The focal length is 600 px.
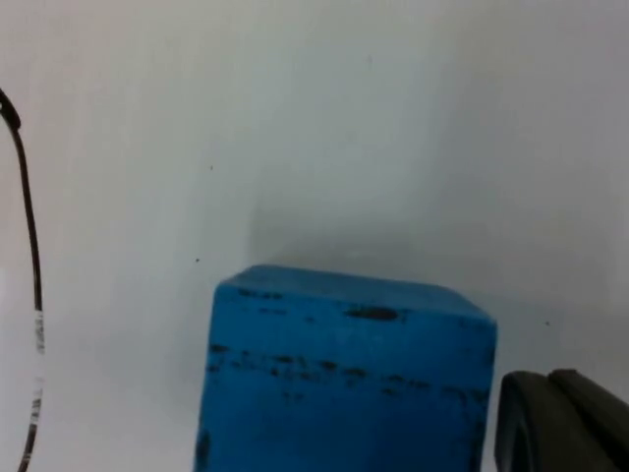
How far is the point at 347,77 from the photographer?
0.501 ft

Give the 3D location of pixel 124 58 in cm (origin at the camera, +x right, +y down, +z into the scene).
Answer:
(-4.9, -5.1, 15.7)

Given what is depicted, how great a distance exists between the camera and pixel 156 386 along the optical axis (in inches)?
6.28

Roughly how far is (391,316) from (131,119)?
94 mm

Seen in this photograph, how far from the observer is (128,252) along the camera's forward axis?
0.159 metres

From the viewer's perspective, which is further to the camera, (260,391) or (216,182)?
(216,182)

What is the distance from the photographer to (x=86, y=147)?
0.159 metres

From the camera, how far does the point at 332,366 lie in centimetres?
10.5

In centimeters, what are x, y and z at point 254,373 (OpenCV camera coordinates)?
(-1.0, 2.1, 10.6)

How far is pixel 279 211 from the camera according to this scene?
0.155 metres

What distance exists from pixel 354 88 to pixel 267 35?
26 millimetres

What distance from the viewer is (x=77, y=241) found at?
160 mm

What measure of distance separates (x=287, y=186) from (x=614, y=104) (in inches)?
3.27

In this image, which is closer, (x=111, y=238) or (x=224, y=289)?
(x=224, y=289)

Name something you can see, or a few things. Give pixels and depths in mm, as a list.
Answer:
- cube (344, 374): 105 mm

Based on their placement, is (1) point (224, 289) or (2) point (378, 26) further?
(2) point (378, 26)

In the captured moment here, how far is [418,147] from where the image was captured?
152 millimetres
